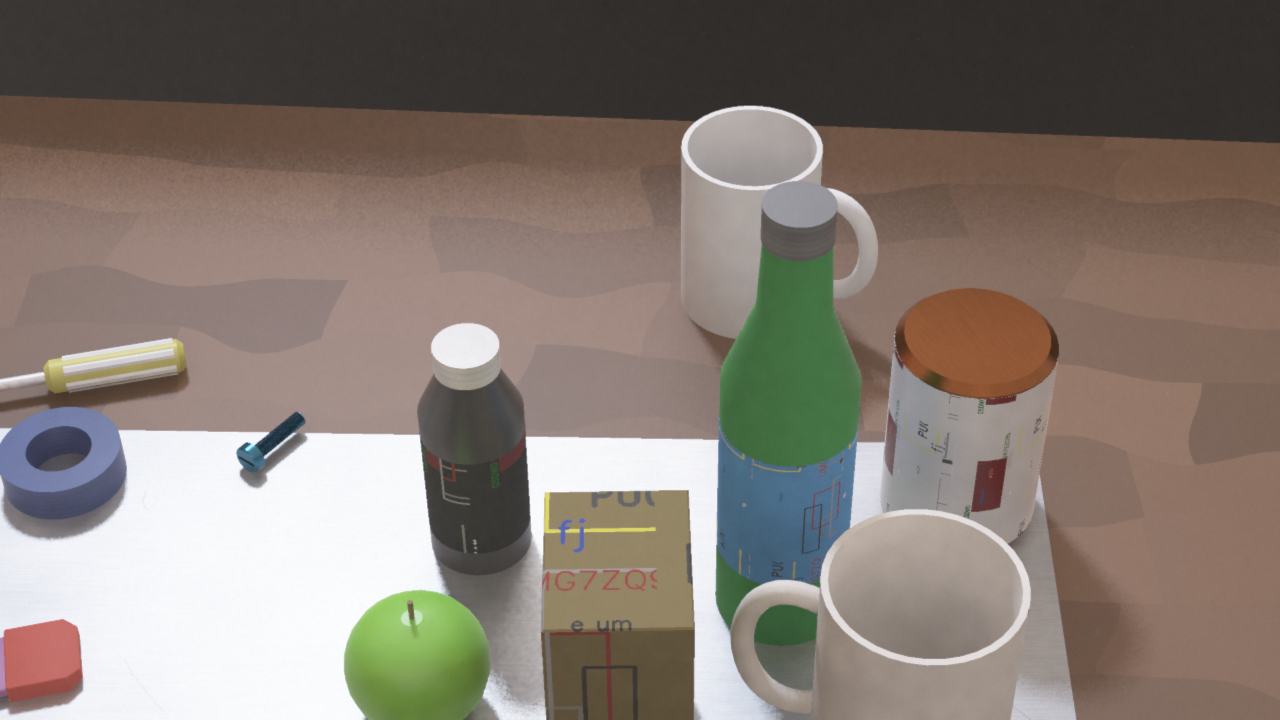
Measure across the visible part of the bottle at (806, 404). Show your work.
Physical size ≈ 5.8 cm
Edges: (719, 402), (859, 406)
Apparent size = sqrt((859 - 719)^2 + (406 - 402)^2) = 140 px
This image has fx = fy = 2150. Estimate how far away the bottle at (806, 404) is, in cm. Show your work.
Depth = focal length * physical size / apparent size = 2150 * 5.8 / 140 = 89.1 cm
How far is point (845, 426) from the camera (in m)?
0.900
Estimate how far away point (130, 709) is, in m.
0.955
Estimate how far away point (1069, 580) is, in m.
1.009
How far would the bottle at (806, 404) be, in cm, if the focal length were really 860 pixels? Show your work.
Depth = focal length * physical size / apparent size = 860 * 5.8 / 140 = 35.6 cm
